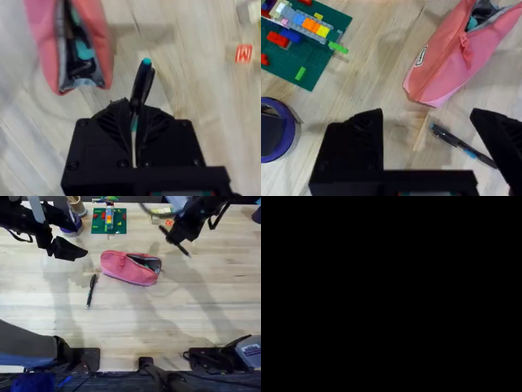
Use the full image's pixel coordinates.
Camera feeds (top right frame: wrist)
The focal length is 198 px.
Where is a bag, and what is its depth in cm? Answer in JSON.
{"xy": [454, 60], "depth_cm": 28.7}
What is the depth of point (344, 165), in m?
0.103
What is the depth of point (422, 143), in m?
0.342
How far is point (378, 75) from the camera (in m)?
0.360
